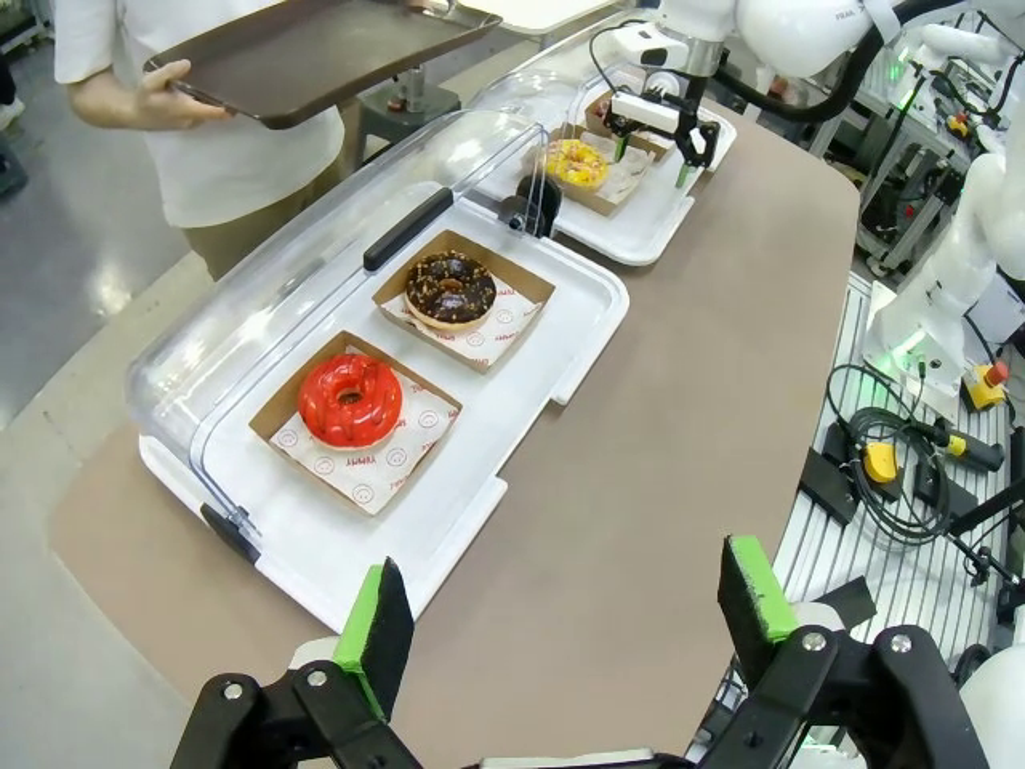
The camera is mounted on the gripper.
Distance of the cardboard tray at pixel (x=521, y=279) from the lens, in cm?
about 60.9 cm
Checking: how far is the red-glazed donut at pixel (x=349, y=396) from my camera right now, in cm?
about 49.7 cm
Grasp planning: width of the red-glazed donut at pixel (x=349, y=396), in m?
about 0.089 m
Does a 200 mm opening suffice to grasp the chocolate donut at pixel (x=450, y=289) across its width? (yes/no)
yes
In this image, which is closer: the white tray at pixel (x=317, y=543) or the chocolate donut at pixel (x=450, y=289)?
the white tray
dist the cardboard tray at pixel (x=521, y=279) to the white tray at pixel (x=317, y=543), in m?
about 0.337 m
